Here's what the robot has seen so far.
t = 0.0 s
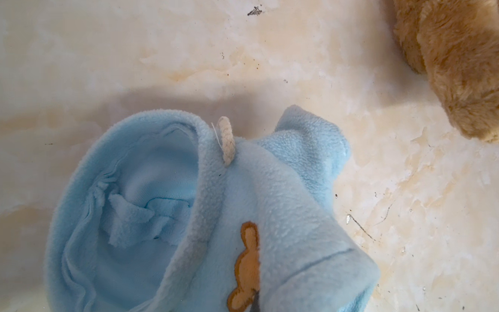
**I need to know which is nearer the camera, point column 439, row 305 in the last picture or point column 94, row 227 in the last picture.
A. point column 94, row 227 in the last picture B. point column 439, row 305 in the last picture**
A

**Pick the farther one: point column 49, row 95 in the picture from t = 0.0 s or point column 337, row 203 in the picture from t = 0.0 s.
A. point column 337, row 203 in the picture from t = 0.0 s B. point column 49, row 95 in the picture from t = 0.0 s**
A

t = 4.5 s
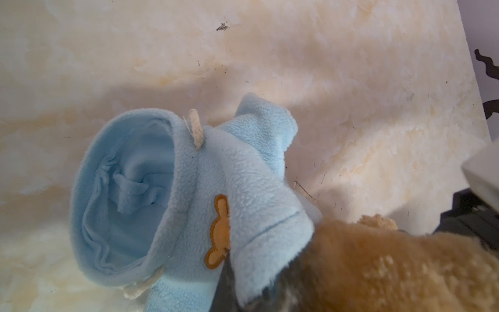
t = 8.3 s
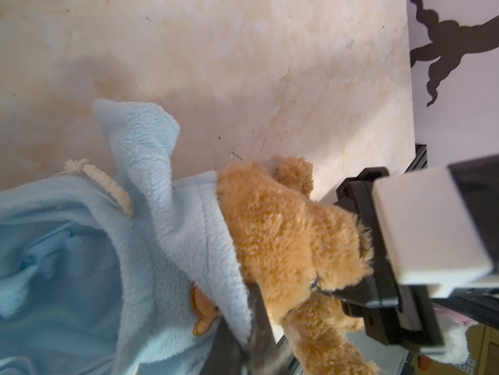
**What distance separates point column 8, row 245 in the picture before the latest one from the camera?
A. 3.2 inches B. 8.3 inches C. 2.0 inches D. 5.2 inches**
D

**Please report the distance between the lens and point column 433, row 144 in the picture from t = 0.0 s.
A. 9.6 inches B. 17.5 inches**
A

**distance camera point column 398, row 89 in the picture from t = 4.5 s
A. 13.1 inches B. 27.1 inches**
A

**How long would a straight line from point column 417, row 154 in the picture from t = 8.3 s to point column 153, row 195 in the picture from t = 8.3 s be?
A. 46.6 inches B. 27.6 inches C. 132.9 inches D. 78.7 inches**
B

